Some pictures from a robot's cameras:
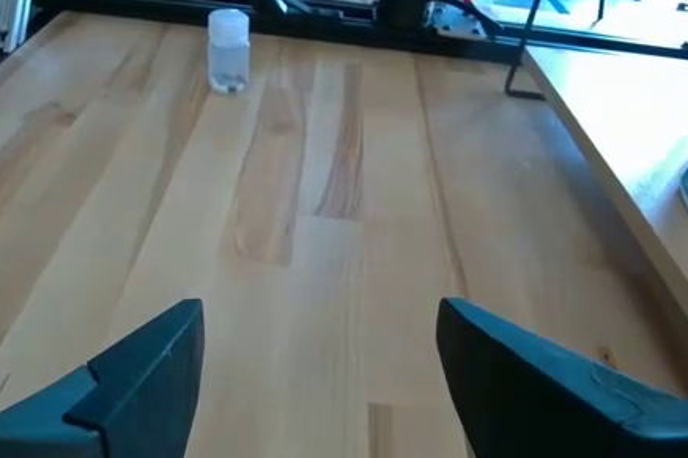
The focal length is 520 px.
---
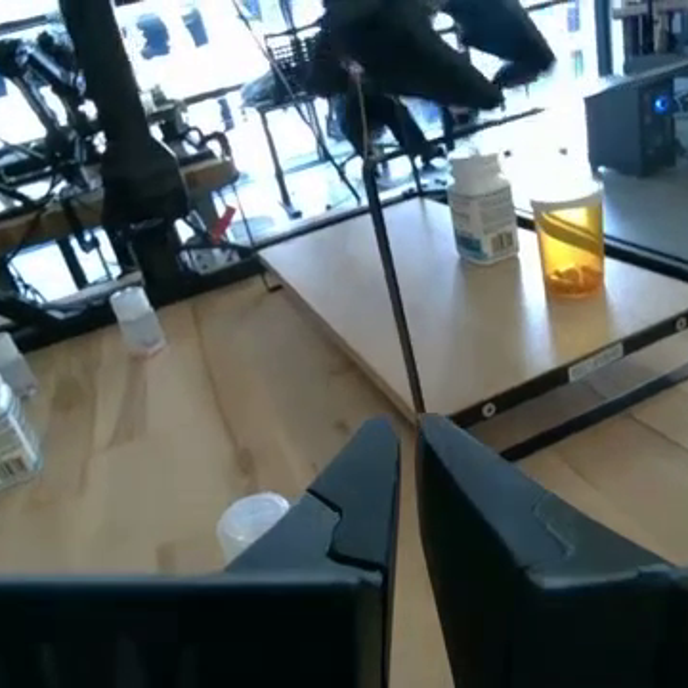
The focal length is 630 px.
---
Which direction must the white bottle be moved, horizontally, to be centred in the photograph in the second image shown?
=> left
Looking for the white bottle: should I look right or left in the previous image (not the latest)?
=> left
